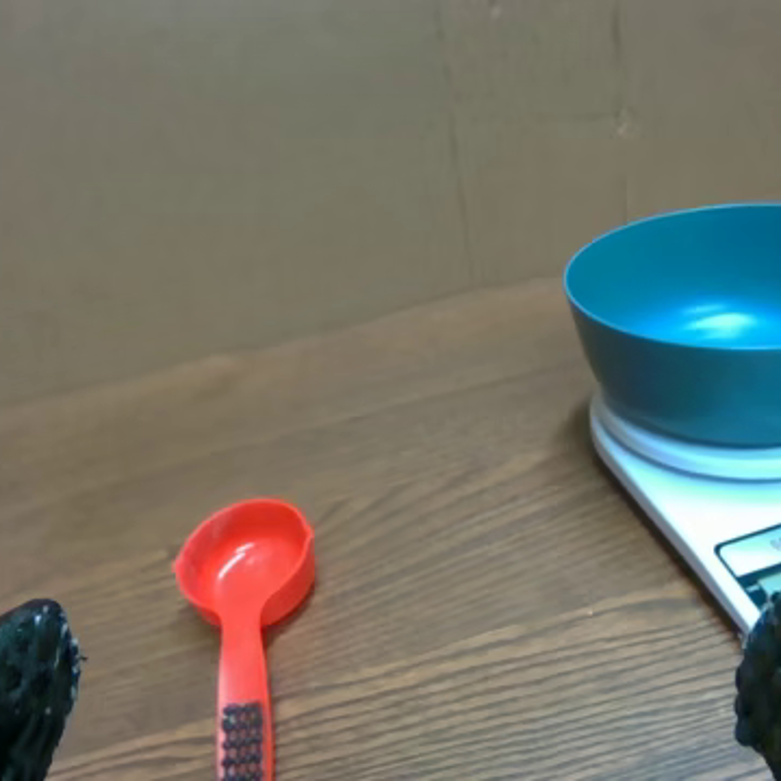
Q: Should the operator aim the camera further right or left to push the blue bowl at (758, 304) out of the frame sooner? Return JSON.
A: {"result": "left"}
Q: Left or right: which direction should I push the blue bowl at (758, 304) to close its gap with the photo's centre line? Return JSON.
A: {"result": "left"}
